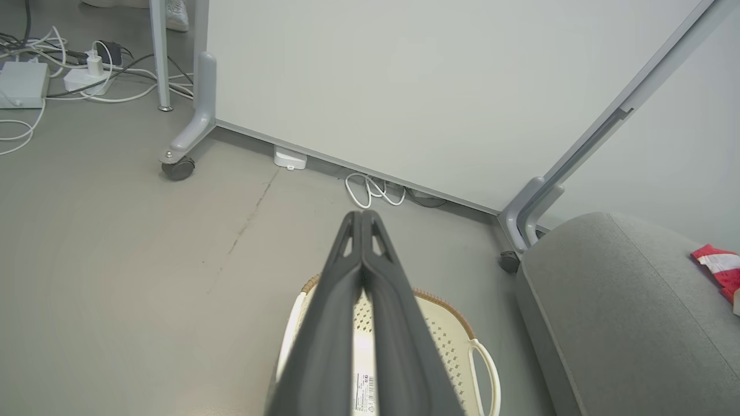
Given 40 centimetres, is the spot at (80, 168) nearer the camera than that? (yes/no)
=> no
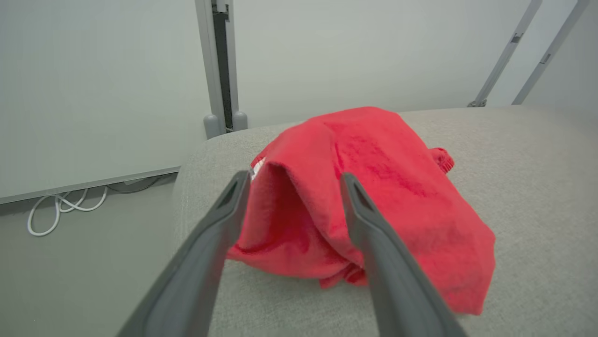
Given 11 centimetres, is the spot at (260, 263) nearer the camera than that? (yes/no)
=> no
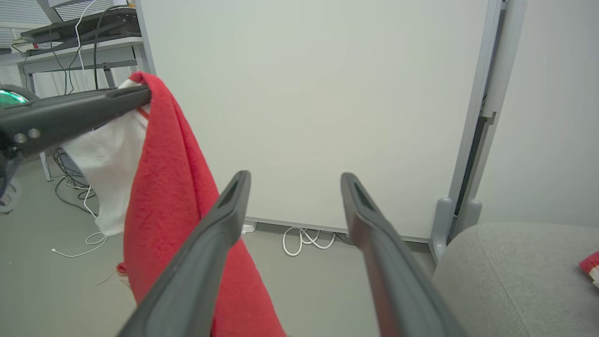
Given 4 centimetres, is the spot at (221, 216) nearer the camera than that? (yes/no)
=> no
